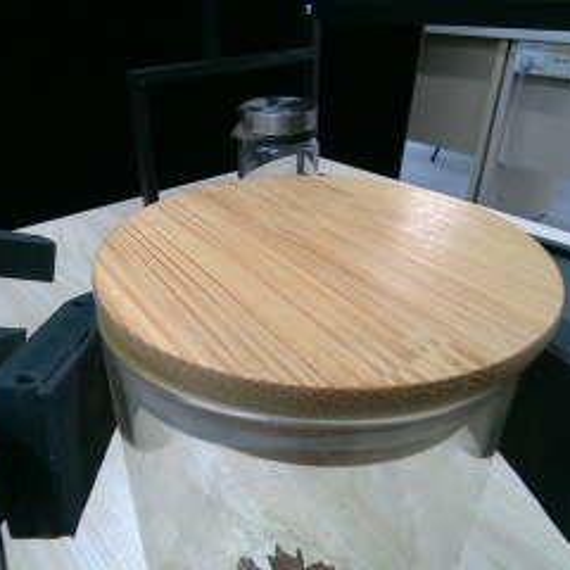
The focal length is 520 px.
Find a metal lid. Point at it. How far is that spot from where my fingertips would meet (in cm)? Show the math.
Where the fingertips would meet: pixel (289, 315), depth ≈ 11.2 cm
Metal lid: pixel (271, 115), depth ≈ 34.3 cm
Forward = object depth − fingertip depth = 34.3 − 11.2 = 23.1 cm
Right of the fingertips ≈ 0.7 cm
Down from the fingertips ≈ -12.0 cm
Total distance = √(forward² + right² + down²) = √(23.1² + 0.7² + (-12.0)²) = 26.0 cm
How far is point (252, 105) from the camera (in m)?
0.360
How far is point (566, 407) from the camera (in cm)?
7.4
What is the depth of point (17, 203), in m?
0.921
